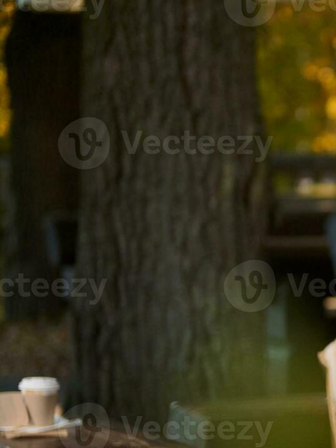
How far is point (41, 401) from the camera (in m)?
5.63
